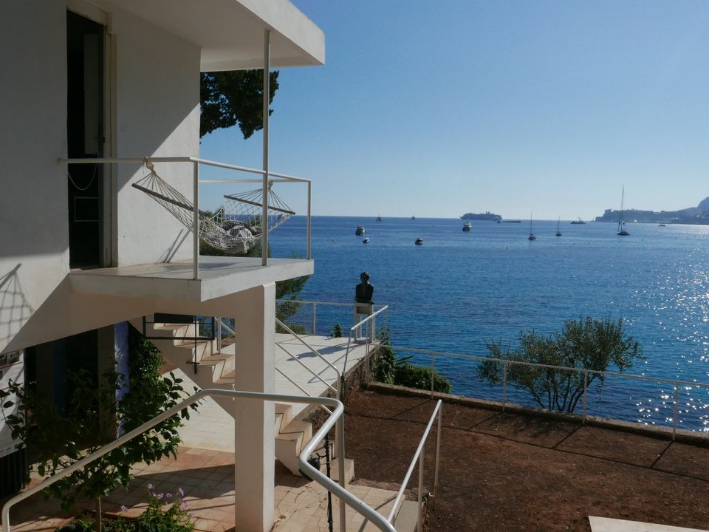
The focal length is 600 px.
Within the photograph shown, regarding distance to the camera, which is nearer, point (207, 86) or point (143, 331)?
point (143, 331)

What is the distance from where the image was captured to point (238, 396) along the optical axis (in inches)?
125

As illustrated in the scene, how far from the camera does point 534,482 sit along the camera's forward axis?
8.65 meters

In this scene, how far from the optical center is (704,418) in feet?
83.1

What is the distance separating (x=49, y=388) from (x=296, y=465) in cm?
397

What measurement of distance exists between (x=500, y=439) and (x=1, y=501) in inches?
296

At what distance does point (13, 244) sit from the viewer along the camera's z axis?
177 inches

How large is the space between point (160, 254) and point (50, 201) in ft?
6.15

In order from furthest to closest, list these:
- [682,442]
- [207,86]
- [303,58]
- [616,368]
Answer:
[616,368]
[207,86]
[682,442]
[303,58]

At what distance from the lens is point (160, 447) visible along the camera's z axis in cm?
511

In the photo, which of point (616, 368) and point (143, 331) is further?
point (616, 368)

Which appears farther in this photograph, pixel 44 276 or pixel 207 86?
pixel 207 86

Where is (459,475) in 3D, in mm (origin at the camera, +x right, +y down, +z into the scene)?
(1543, 3078, 8856)

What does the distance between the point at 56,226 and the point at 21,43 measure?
1430mm

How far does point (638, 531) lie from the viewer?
6749 millimetres

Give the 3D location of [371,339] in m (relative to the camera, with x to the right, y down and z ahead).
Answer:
(0.39, 1.75, 14.28)

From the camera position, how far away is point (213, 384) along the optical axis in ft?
25.7

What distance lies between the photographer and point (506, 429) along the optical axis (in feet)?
35.5

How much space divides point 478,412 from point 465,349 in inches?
1091

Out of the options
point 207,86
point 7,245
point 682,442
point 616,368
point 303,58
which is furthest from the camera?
point 616,368

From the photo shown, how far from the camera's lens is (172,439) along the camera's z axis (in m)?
5.26

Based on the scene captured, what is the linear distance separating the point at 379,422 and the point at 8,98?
27.9 ft

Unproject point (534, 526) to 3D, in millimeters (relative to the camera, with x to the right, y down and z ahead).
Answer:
(2182, 3164, 7345)
